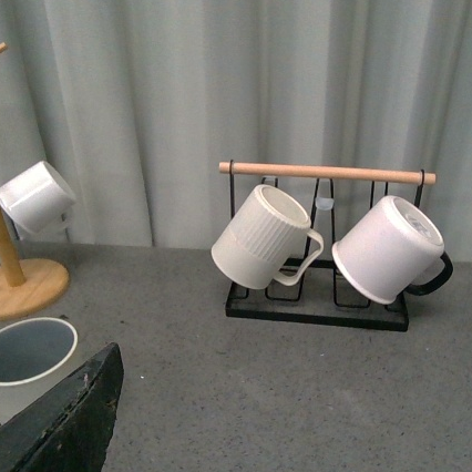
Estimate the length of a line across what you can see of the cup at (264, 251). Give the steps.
Actual size ≈ 11.3 cm
Endpoints: (241, 284), (299, 204)
Apparent size = √((299 - 241)² + (284 - 204)²) = 99 px
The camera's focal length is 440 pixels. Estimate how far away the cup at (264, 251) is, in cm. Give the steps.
Depth = focal length · actual size / apparent size = 440 · 11.3 / 99 = 50.2 cm
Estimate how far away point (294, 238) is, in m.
0.482
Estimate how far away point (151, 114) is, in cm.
61.6
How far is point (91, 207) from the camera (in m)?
0.680
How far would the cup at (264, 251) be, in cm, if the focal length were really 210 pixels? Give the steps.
Depth = focal length · actual size / apparent size = 210 · 11.3 / 99 = 24.0 cm
